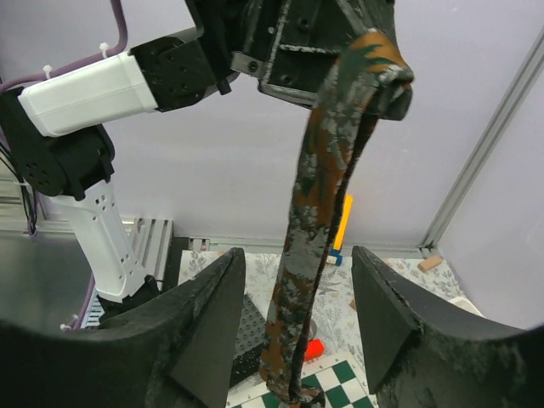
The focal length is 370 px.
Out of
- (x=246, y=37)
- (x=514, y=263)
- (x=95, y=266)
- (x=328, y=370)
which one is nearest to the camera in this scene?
(x=246, y=37)

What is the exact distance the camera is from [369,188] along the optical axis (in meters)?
0.915

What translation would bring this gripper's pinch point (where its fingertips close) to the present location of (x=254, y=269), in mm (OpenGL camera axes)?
(-50, -134, -716)

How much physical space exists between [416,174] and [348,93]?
827 millimetres

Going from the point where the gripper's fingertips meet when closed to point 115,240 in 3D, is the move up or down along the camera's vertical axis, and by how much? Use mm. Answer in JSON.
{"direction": "down", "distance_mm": 31}

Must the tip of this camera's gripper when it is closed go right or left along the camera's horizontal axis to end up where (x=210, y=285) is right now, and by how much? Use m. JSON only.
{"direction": "left", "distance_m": 0.027}

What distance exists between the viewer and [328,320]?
783 mm

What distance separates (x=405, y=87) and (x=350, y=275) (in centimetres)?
79.5

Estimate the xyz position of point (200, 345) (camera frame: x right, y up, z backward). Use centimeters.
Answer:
(-1.6, -3.2, -8.4)

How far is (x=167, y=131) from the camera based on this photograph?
78.3 cm

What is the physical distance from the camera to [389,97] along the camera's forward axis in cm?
14.0

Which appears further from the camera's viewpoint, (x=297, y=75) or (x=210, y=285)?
(x=297, y=75)

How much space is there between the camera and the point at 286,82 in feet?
0.643

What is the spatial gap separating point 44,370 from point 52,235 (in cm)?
94.6

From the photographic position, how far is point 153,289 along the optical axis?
0.628m

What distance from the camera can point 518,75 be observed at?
0.739 meters

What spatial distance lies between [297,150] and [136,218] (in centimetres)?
43.1

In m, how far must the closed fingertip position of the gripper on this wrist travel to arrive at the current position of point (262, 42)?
0.124

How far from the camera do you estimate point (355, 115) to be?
0.462ft

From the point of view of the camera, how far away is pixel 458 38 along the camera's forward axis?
691mm

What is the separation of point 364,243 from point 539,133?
500 millimetres

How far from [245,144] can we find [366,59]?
0.684 metres

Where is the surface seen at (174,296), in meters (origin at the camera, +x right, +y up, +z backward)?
(-0.025, -0.023, -0.095)

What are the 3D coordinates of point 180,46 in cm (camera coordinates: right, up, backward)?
(-7.0, 12.2, -29.0)

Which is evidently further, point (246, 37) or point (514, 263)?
point (514, 263)

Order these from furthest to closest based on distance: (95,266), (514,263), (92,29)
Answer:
(514,263) > (92,29) > (95,266)

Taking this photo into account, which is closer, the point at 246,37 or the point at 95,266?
the point at 246,37
